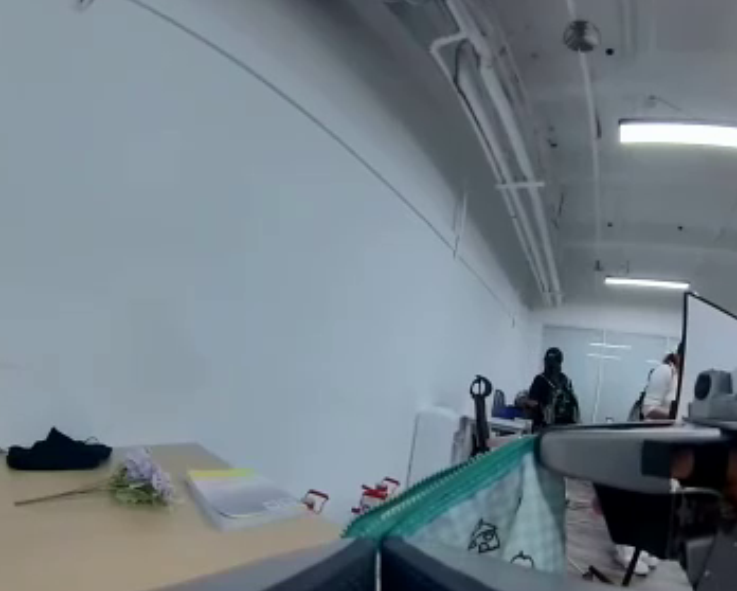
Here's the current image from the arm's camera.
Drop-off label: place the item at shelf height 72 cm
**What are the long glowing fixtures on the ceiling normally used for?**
Lighting the room

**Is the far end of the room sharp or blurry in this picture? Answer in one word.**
Blurry

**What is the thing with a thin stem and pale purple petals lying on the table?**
It is a flower, possibly an artificial one.

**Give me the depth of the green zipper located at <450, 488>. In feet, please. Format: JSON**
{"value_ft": 0.4}

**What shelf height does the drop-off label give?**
The label gives a shelf height of 72 cm.

